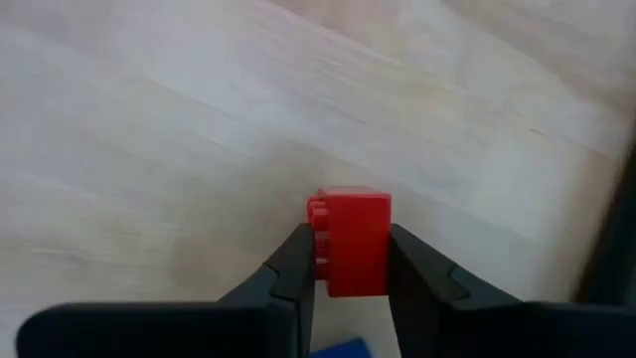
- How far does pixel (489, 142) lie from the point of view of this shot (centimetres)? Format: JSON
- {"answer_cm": 13.3}
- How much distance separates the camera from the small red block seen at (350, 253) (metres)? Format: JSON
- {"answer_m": 0.097}
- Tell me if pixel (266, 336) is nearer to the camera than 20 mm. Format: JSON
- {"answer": false}
